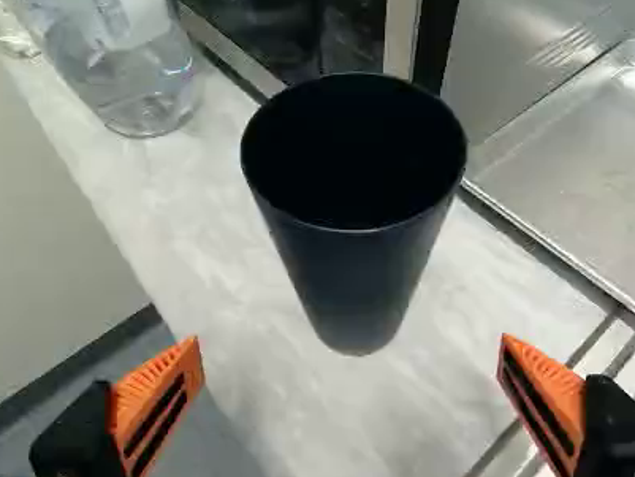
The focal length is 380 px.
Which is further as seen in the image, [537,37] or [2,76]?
[2,76]

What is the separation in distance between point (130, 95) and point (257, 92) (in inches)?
5.24

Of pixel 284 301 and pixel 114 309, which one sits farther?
pixel 114 309

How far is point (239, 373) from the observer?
0.895 ft

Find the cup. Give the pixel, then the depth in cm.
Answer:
(357,279), 15.8 cm

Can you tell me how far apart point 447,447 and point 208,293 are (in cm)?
20.9

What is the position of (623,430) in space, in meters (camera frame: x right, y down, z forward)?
(0.090, 0.057, 0.101)

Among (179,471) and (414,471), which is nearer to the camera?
(414,471)

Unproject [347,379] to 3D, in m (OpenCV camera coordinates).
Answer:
(0.021, 0.100, 0.260)

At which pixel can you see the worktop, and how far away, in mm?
(317, 419), 248 mm

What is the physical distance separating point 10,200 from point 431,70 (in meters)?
0.870

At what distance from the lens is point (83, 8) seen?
311mm

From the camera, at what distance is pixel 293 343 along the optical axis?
0.279 m

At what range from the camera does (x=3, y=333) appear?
3.190 ft

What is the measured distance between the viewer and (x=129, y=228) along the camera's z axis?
1.181 ft

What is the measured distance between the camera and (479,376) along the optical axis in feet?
0.819

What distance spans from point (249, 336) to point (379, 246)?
0.184 meters

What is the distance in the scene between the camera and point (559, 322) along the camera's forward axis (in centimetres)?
26.5

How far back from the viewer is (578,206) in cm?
31.7
